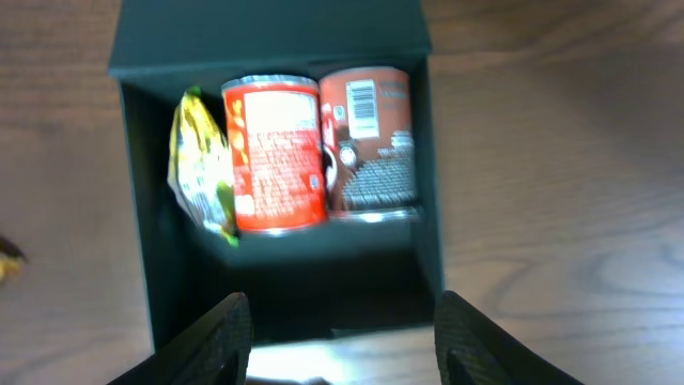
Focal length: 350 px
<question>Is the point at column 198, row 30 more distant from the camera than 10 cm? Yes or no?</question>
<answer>yes</answer>
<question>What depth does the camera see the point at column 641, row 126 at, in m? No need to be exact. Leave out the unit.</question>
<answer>0.32</answer>
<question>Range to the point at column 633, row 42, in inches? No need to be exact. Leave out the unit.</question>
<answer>12</answer>
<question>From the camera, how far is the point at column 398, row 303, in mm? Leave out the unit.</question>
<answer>269</answer>
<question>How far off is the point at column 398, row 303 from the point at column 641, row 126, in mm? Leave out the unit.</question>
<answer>282</answer>
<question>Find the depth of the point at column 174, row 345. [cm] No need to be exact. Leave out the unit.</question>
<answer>6</answer>
